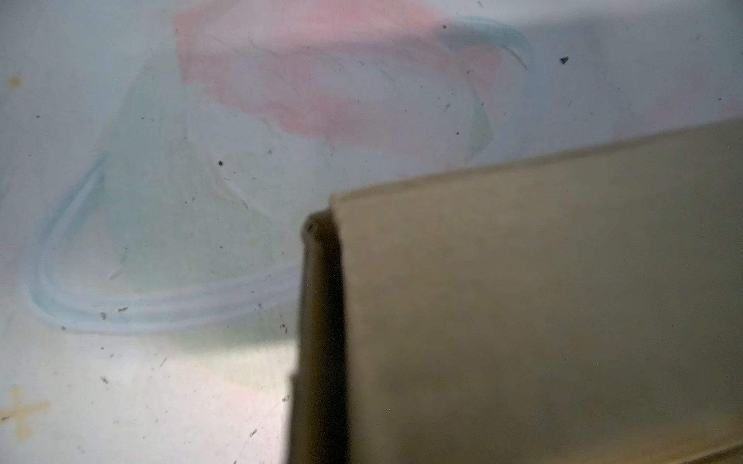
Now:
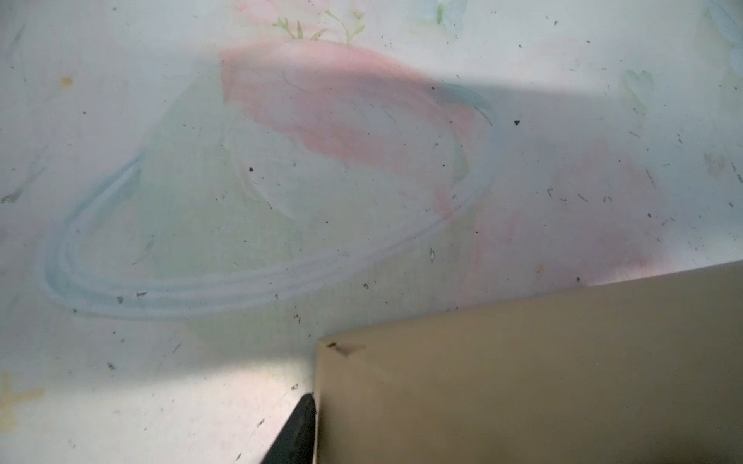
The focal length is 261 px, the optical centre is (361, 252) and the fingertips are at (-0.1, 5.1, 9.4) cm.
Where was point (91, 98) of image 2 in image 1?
[42, 99]
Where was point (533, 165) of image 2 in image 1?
[584, 120]
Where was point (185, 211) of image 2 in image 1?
[155, 218]
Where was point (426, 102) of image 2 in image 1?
[434, 48]
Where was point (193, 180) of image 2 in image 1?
[159, 182]
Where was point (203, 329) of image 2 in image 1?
[187, 342]
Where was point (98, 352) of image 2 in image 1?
[91, 367]
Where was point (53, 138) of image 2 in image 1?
[13, 149]
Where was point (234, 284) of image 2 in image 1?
[214, 294]
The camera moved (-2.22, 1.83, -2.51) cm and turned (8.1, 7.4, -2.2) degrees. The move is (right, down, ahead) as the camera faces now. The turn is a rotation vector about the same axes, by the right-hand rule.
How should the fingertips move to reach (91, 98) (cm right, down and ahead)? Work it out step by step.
Match in image 1: (42, 99)
Lens distortion: small
With the camera's turn undone = (42, 99) rotated by (-8.1, -7.4, 2.2) degrees = (-18, 109)
Parallax in x = -18 − 91 = -109 px
Pixels from centre = -18 − 361 = -379 px
Depth = (focal length × move right − pixels from centre × move ahead) / parallax = (261 × (-2.22) − (-379) × (-2.51)) / (-109) = (-579.42 − 951.29) / (-109) = -1530.71 / (-109) = 14.0 cm
Right of the camera ≈ -14.5 cm
Down from the camera ≈ -7.8 cm
From the fingertips = (right, down, depth) − fingertips = (-14.5, -7.8, 14.0) − (-0.1, 5.1, 9.4) = (-14.4, -12.9, 4.6) cm
Is that point where the fingertips would close? no
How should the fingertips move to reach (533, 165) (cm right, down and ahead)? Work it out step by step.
Match in image 1: (584, 120)
Lens distortion: small
With the camera's turn undone = (584, 120) rotated by (-8.1, -7.4, 2.2) degrees = (525, 180)
Parallax in y = 180 − 165 = 15 px
Pixels from centre = 180 − 252 = -72 px
Depth = (focal length × move down − pixels from centre × move ahead) / parallax = (261 × 1.83 − (-72) × (-2.51)) / 15 = (477.63 − 180.72) / 15 = 296.91 / 15 = 19.8 cm
Right of the camera ≈ 13.1 cm
Down from the camera ≈ -6.2 cm
From the fingertips = (right, down, depth) − fingertips = (13.1, -6.2, 19.8) − (-0.1, 5.1, 9.4) = (13.2, -11.3, 10.4) cm
Is that point where the fingertips would close? no
